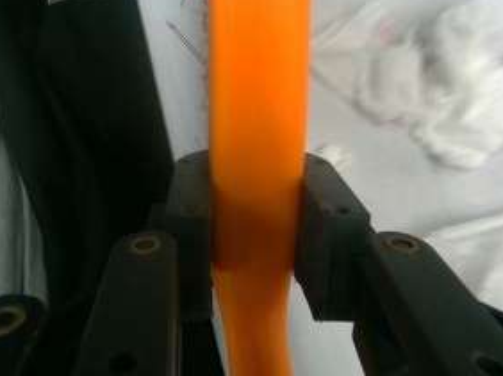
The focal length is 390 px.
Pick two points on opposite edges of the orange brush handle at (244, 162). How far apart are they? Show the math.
Actual span ≈ 2.1 cm
Endpoints: (211, 162), (302, 162)
Apparent span = 302 - 211 = 91 px
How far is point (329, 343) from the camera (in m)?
0.166
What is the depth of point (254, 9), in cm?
8.0
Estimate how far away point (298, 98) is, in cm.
8.6
